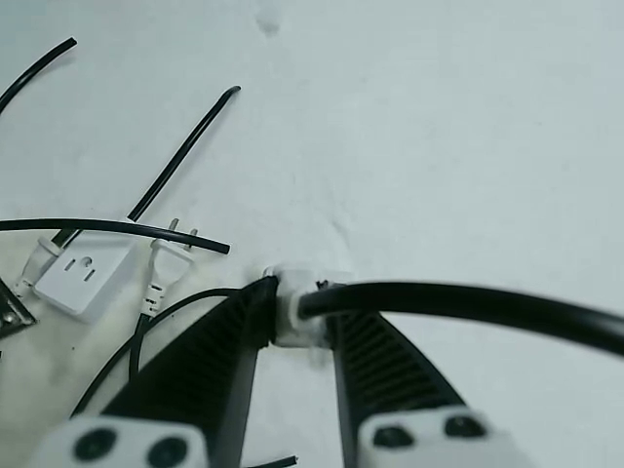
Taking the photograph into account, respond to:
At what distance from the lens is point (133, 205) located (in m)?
0.258

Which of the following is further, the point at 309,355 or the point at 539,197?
the point at 539,197

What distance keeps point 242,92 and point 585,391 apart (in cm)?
26.1

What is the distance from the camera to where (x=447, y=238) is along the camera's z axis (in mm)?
251

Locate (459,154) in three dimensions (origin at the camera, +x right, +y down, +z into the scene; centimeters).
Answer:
(9.6, -4.6, 27.8)

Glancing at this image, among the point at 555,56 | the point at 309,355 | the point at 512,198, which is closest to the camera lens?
the point at 309,355

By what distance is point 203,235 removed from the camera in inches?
9.81

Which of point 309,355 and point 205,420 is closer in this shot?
point 205,420

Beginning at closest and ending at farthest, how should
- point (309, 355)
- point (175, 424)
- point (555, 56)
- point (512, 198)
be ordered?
point (175, 424), point (309, 355), point (512, 198), point (555, 56)

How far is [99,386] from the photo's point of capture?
0.686 ft

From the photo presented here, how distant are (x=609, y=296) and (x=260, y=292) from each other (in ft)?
0.678

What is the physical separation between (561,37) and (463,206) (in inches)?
6.88

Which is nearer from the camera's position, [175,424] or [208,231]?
[175,424]

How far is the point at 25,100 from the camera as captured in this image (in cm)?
29.3

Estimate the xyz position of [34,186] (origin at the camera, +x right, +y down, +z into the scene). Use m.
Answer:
(-0.161, -0.024, 0.263)

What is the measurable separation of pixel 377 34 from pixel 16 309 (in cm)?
28.9

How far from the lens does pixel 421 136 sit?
284mm

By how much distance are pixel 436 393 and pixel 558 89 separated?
0.291 m

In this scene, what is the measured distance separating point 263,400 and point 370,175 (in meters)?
0.141

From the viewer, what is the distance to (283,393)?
21.1 centimetres

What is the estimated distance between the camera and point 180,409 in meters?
0.084

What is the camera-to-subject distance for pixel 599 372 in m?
0.218

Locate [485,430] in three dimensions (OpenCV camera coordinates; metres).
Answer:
(0.031, 0.035, 0.078)
